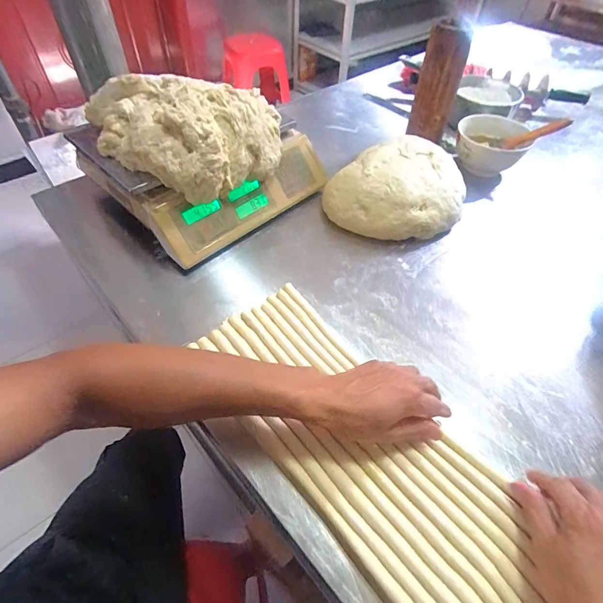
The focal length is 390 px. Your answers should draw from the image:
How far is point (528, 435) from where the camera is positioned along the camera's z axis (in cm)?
46.3

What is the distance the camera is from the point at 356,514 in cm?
39.4

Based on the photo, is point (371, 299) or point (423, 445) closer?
point (423, 445)

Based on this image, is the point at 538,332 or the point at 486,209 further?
the point at 486,209

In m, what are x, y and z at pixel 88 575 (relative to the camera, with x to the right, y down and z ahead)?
(-0.253, 0.325, 0.458)

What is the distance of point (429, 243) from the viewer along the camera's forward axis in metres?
0.684

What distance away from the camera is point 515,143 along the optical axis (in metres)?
0.787

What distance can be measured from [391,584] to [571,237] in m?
0.687

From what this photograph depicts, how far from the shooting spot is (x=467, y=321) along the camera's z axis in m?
0.572

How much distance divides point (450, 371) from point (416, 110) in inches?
23.46

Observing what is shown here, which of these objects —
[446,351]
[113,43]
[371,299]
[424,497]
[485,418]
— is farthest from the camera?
[113,43]

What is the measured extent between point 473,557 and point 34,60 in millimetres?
2821

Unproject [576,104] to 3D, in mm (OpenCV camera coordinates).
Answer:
(742, -530, 1041)

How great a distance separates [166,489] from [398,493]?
0.435 meters

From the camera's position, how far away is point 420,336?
0.552 m

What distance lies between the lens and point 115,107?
0.598 meters

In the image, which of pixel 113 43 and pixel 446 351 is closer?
pixel 446 351

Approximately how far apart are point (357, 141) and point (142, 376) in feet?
2.514

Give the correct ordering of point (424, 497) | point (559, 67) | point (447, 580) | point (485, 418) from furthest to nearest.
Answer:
point (559, 67), point (485, 418), point (424, 497), point (447, 580)

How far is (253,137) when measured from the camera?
60.6 centimetres

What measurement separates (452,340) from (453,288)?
106 millimetres

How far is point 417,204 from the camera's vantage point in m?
0.650

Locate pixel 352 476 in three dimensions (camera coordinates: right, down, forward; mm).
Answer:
(54, 185, 409)
